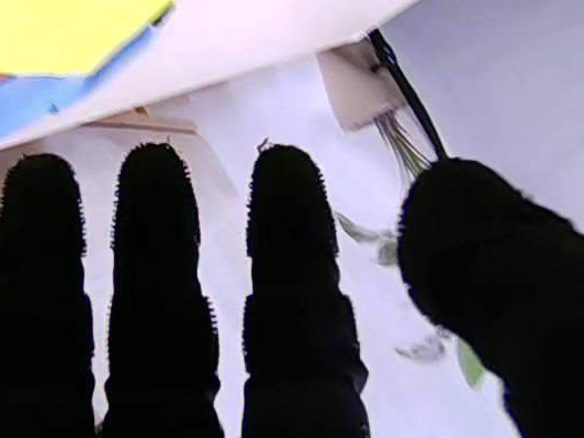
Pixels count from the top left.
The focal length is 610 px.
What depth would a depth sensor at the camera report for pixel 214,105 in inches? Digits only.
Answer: 33.4
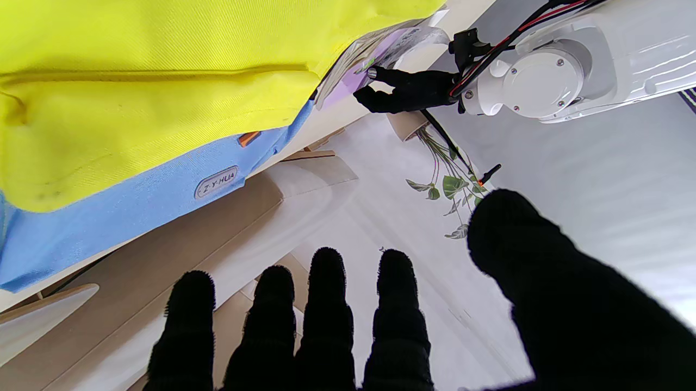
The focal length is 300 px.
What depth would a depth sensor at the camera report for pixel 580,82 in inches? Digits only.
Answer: 12.4
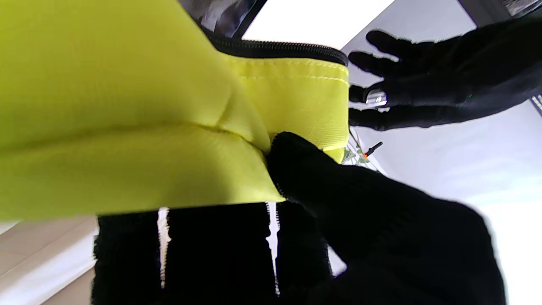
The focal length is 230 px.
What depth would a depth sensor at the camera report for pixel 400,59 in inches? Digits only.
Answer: 10.4
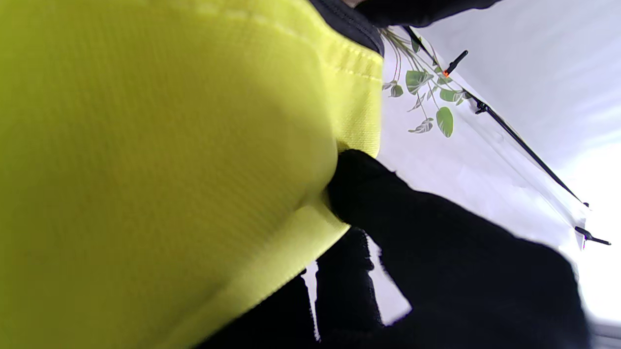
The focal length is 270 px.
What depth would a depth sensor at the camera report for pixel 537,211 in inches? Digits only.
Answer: 33.8
